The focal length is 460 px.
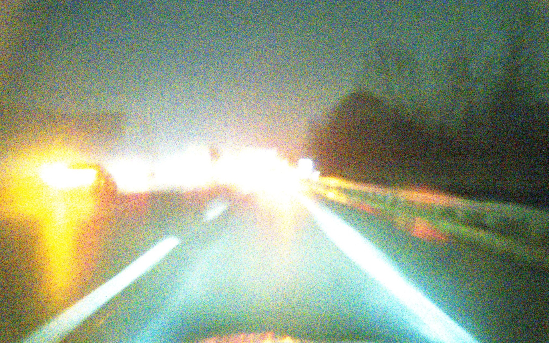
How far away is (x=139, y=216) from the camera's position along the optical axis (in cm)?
1429

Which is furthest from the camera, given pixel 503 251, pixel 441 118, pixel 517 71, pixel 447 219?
pixel 441 118

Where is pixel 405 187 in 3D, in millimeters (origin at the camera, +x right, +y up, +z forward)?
(8251, -1133, 30142)

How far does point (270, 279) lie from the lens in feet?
21.7

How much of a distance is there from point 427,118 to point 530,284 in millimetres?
19526

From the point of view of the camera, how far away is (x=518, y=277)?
22.2 ft

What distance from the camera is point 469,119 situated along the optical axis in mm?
21524

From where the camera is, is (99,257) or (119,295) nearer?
(119,295)

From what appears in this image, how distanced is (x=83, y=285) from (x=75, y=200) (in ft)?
52.5

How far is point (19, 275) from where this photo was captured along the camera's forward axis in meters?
6.58

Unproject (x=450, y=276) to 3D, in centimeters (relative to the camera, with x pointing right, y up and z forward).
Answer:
(255, -152, 684)

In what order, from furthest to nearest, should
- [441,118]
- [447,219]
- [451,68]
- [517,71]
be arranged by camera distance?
[441,118], [451,68], [517,71], [447,219]

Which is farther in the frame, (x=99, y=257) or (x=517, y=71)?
(x=517, y=71)

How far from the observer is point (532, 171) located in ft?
51.6

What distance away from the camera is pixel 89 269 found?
275 inches

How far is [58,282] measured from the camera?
20.1 ft

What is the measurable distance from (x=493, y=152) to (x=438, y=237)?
714 cm

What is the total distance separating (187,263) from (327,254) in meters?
2.54

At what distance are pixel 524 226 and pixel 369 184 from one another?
30169mm

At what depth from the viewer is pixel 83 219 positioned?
538 inches

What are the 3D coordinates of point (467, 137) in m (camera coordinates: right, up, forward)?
(8.60, 1.38, 21.10)

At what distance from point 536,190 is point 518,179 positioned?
1.26m

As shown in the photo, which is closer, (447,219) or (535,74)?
(447,219)
